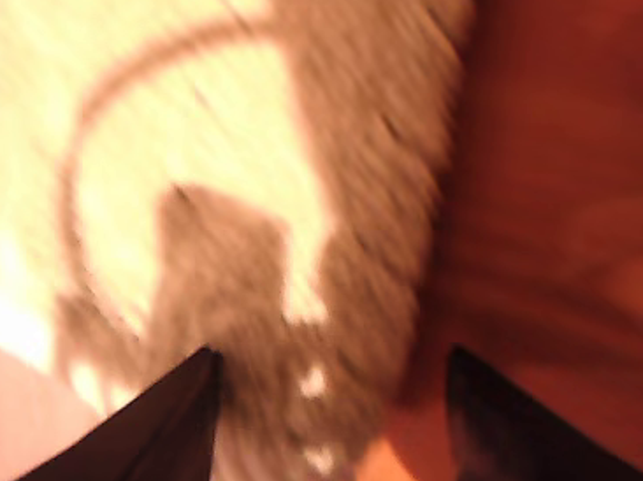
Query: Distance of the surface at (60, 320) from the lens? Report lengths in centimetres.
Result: approximately 16.6 cm
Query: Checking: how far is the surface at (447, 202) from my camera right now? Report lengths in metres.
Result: approximately 0.132 m
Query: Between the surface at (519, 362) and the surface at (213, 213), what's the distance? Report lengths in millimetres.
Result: approximately 57 mm
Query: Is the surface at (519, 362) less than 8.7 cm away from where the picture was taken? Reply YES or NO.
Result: NO
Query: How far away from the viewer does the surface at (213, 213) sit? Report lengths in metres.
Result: approximately 0.136 m
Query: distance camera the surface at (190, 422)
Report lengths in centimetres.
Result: approximately 11.1 cm
